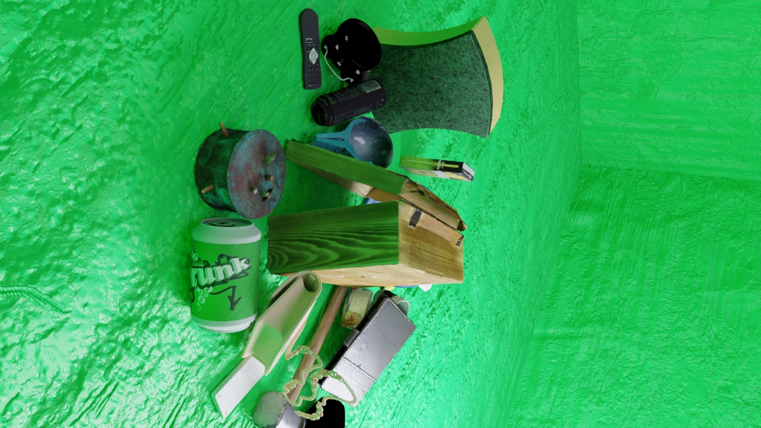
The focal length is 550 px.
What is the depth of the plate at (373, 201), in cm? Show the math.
Endpoints: (365, 198), (423, 291)
Actual size: about 23.0 cm
Apparent size = sqrt((423 - 365)^2 + (291 - 198)^2) = 110 px
Depth = focal length * actual size / apparent size = 550 * 23.0 / 110 = 115.0 cm
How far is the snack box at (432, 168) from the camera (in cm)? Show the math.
Endpoints: (399, 165), (474, 173)
Actual size: about 17.0 cm
Apparent size = sqrt((474 - 399)^2 + (173 - 165)^2) = 75 px
Depth = focal length * actual size / apparent size = 550 * 17.0 / 75 = 124.7 cm
